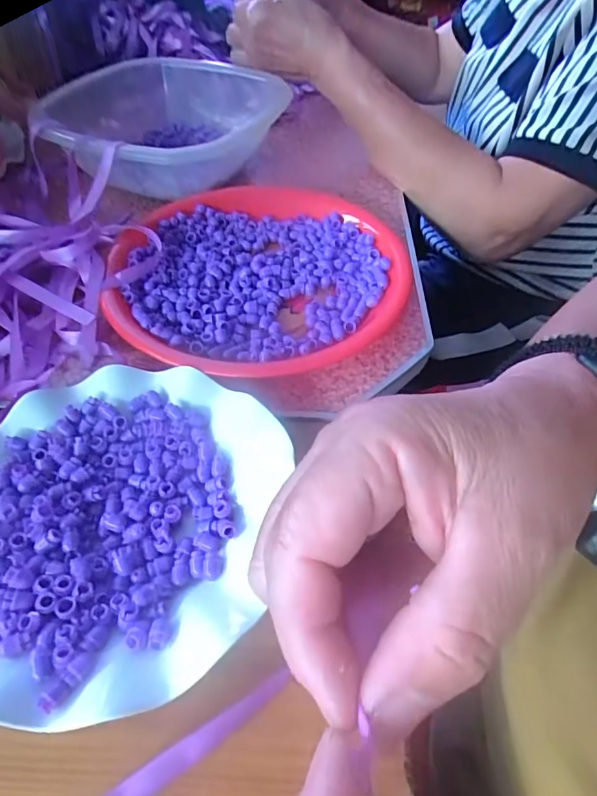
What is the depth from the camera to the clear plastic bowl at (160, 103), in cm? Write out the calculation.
Opposite edges: (30, 112), (284, 112)
True size parallel to the image plane ≈ 25.7 cm
Apparent size = 284 − 30 = 254 px
Focal length ≈ 480 px
Distance = focal length × true size / apparent size = 480 × 25.7 / 254 = 48.6 cm
